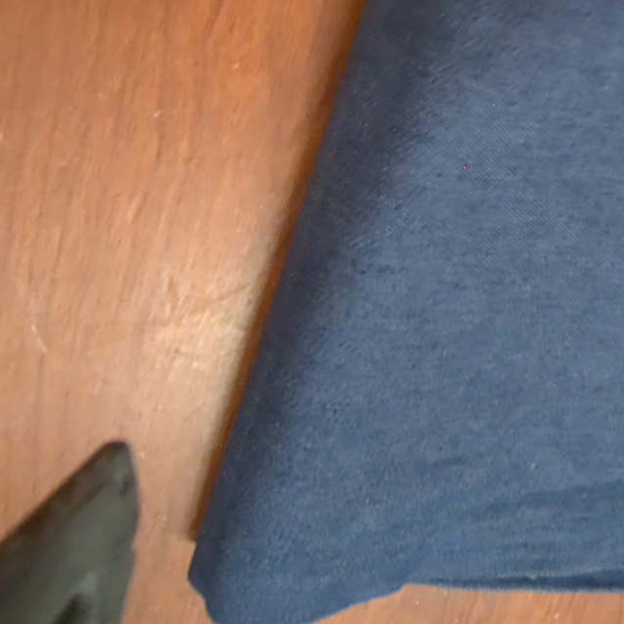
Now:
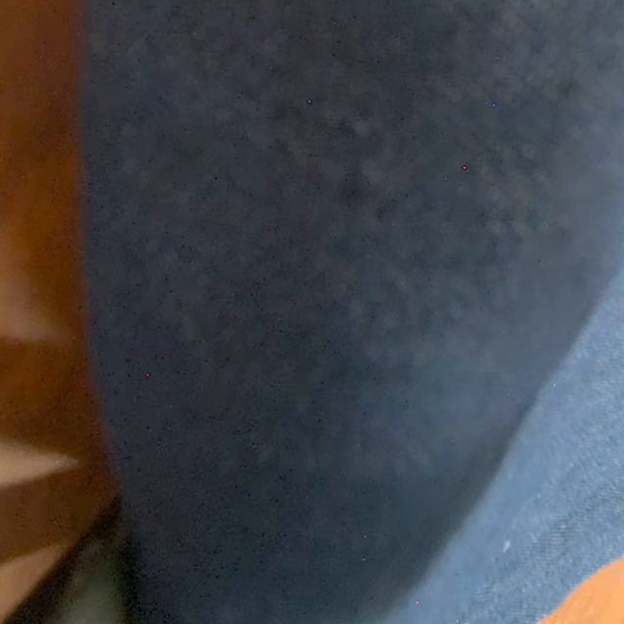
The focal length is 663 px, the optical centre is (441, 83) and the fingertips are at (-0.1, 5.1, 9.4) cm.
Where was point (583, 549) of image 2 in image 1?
[607, 529]
